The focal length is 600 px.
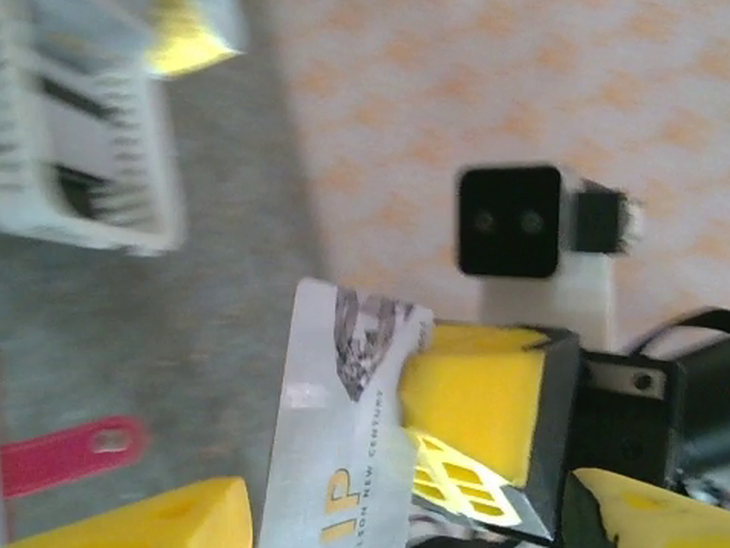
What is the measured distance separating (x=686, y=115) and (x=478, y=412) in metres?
0.709

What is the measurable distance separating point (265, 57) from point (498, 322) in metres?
0.606

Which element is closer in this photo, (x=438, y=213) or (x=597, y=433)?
(x=597, y=433)

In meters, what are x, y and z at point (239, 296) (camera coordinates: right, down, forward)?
(-0.102, 0.018, 0.504)

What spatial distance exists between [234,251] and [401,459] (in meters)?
0.399

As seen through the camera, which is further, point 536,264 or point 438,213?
point 438,213

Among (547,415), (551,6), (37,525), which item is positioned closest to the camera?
(547,415)

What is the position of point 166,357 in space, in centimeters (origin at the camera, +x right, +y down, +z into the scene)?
(-12.4, 5.2, 38.4)

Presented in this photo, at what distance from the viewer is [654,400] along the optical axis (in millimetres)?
186

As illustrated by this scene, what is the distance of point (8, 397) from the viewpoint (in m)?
0.269

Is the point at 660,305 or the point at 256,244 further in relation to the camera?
the point at 660,305

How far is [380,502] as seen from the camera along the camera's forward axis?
5.22 inches

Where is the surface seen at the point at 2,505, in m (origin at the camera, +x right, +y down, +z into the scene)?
(-0.145, 0.093, 0.248)

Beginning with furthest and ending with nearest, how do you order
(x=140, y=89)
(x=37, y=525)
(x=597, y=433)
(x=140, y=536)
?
(x=140, y=89) > (x=37, y=525) > (x=597, y=433) > (x=140, y=536)

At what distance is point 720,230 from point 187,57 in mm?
611

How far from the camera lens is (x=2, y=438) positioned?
0.852ft

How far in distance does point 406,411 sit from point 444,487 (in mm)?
36

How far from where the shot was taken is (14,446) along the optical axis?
0.864ft

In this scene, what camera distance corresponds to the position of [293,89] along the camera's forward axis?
31.88 inches

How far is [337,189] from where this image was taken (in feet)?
2.685

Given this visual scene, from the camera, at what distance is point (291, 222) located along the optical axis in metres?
0.669

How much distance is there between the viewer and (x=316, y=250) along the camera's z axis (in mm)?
729

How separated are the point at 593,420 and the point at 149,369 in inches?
10.51
